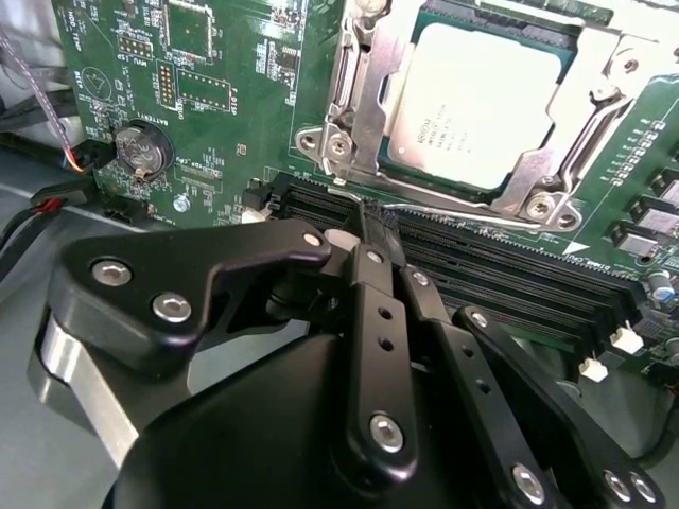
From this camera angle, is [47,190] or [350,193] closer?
[350,193]

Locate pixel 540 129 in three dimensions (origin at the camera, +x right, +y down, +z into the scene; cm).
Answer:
(5.9, -3.5, 12.2)

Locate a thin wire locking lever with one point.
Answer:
[447, 213]

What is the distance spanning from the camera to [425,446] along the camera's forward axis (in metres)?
0.07

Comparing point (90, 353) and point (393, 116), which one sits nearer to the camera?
point (90, 353)

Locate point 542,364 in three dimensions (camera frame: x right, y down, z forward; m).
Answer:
(0.089, 0.049, 0.181)

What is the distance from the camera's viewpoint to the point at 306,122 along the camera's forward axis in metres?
0.15

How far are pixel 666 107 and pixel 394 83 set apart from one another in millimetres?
76

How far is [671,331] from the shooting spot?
164 mm

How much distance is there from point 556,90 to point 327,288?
8.3cm

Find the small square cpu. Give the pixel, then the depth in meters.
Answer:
(484, 100), 0.119 meters

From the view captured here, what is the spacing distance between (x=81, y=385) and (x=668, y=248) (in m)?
0.17

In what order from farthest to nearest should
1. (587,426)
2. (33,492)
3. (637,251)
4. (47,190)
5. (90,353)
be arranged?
(47,190) → (637,251) → (33,492) → (587,426) → (90,353)

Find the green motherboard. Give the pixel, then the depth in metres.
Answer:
(223, 127), 0.156 metres

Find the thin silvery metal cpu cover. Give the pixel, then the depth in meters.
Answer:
(367, 95), 0.128 meters

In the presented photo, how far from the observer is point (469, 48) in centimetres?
11.2

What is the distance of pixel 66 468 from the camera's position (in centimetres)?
12.1

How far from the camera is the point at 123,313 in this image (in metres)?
0.07

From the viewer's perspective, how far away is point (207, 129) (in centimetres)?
15.9

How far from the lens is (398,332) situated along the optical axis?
0.09m

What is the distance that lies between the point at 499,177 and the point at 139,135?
0.13 m
